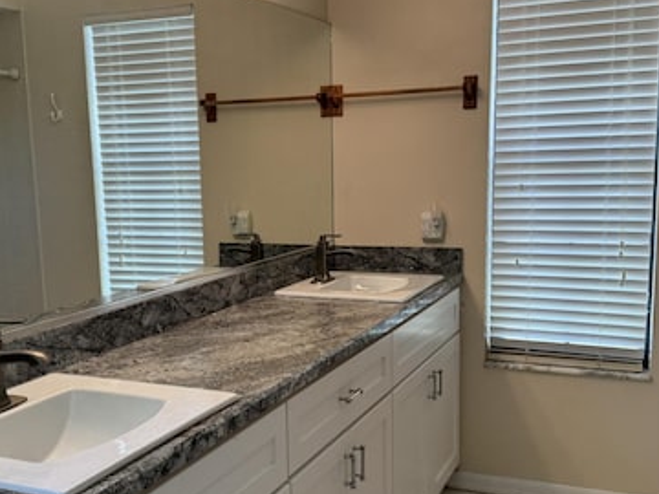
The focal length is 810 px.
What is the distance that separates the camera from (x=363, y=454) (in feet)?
6.94

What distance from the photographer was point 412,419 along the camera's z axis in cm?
255

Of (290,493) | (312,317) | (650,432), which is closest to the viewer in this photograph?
(290,493)

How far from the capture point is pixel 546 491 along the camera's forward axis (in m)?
3.09

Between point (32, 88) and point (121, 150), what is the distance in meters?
0.36

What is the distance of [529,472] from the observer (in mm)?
3115

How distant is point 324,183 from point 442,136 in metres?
0.48

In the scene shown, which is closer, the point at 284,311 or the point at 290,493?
the point at 290,493

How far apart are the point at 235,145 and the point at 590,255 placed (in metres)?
1.31

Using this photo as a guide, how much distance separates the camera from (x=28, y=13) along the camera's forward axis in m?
1.80

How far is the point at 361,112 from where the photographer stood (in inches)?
124

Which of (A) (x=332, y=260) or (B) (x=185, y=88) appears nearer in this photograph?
(B) (x=185, y=88)

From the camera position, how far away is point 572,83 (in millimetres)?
2903

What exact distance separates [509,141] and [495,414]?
1.03 metres

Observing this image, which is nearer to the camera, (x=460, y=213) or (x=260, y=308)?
(x=260, y=308)

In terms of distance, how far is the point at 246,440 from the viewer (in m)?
1.52

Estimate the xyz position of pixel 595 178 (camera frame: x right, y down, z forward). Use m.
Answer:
(0.92, -0.24, 2.91)

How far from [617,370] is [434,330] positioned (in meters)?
0.71

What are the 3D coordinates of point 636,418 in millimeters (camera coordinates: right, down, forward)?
(1095, 616, 2954)

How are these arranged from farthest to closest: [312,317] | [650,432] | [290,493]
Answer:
[650,432] > [312,317] > [290,493]

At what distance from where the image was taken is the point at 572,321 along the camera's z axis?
3.00m

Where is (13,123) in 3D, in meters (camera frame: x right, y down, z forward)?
(-0.71, -0.28, 1.80)

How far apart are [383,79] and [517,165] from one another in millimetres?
595
